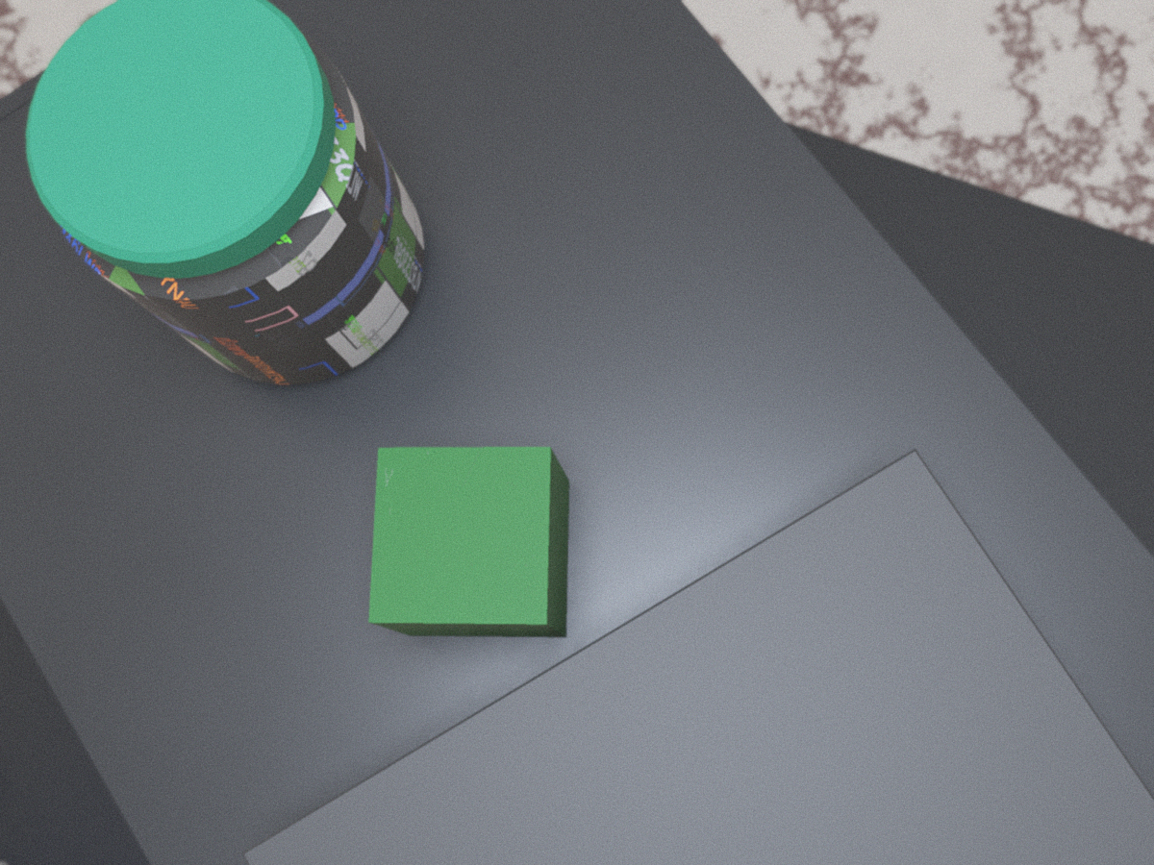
The cube located at 470,542 lies at roughly 14.0 inches from the camera.
The estimated distance from the cube located at 470,542 to the jar located at 227,185 is 4.6 inches.
The estimated depth of the jar located at 227,185 from the camera is 12.7 inches.
The scene depth at the spot at pixel 103,775 is 15.8 inches.
